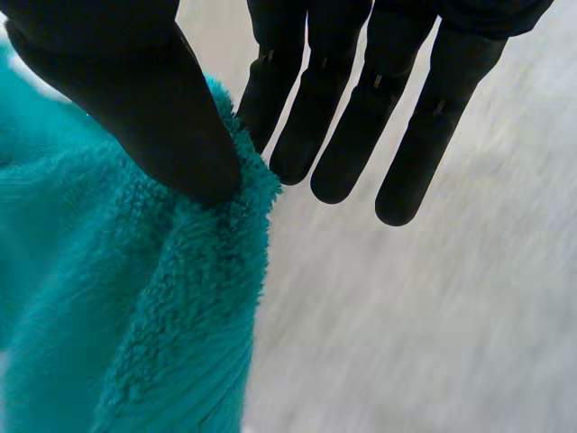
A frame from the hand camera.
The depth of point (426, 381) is 0.532 meters.
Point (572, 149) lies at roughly 0.491 meters from the camera.
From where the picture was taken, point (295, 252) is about 0.599 meters away.
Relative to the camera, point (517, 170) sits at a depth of 0.512 meters.
